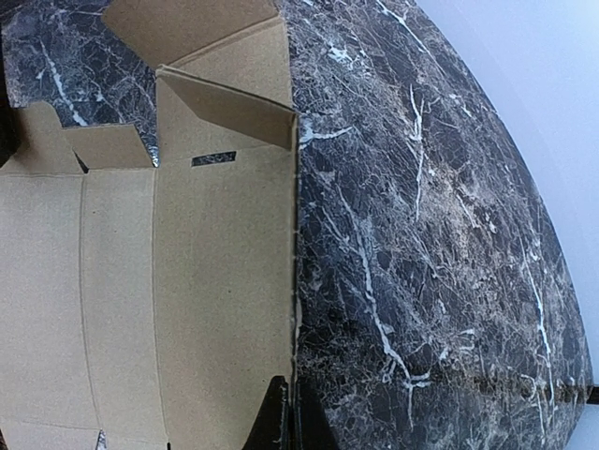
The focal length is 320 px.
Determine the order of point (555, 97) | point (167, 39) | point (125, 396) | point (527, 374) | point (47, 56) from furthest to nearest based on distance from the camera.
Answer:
point (555, 97) → point (527, 374) → point (47, 56) → point (125, 396) → point (167, 39)

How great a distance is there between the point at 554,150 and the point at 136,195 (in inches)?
21.33

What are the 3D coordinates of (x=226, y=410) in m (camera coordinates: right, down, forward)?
(-0.032, 0.091, 0.139)

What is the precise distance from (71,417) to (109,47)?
0.983 ft

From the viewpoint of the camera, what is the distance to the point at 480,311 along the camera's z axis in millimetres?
293

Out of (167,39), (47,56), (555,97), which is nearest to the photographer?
(167,39)

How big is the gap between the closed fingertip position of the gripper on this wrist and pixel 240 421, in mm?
65

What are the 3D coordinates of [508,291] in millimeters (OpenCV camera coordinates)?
(261, 78, 317)

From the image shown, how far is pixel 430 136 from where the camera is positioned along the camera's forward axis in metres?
0.325

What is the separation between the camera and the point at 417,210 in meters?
0.291

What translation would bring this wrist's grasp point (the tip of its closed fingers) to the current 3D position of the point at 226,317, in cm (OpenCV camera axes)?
(-2.9, -1.1, 4.4)

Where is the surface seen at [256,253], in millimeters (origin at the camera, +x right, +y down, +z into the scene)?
(-14, 11, 128)

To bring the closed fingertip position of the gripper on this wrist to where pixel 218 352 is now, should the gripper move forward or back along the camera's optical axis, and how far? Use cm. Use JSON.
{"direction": "forward", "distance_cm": 4.6}

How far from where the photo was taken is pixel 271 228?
0.408ft

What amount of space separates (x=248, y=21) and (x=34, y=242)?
0.593 feet

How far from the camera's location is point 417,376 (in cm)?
25.0

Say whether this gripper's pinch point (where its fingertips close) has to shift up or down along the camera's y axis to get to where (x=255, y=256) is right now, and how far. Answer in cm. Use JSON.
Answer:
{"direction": "up", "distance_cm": 4.0}

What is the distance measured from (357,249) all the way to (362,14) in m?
0.309

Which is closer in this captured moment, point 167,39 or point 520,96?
point 167,39

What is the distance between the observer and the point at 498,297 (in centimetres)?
30.8

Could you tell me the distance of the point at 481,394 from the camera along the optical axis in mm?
271

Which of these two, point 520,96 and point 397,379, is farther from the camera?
point 520,96

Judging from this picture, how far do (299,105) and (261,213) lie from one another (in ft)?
0.595

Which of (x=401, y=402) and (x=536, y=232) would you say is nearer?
(x=401, y=402)

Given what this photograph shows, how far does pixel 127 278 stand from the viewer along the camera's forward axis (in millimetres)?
168

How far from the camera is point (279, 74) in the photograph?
4.50 inches

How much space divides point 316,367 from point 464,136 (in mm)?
319
